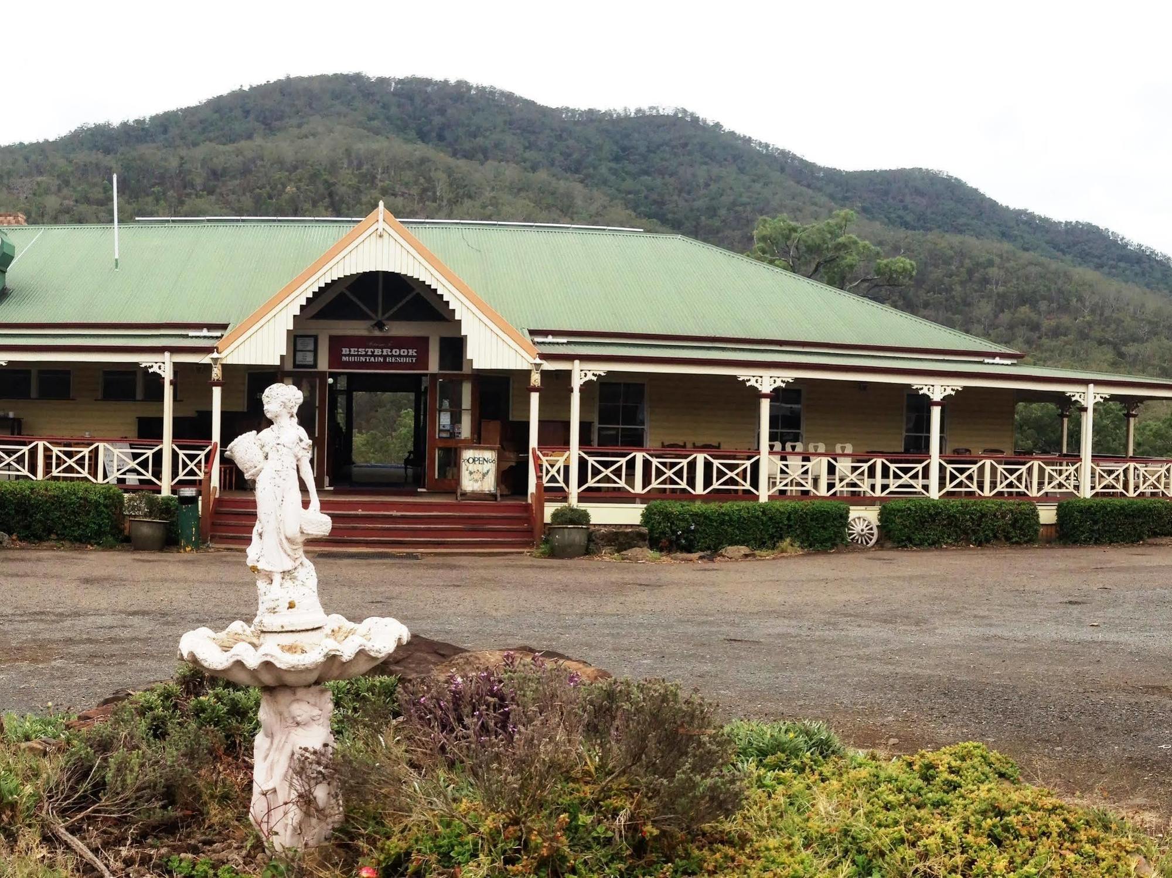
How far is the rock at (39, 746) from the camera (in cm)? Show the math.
Opposite edges: (20, 750), (61, 742)
True size ≈ 23.0 cm
Size in the image = √((61 - 20)² + (750 - 742)²) = 42 px
Focal length ≈ 1150 px
Depth = focal length × true size / size in the image = 1150 × 23.0 / 42 = 629.8 cm
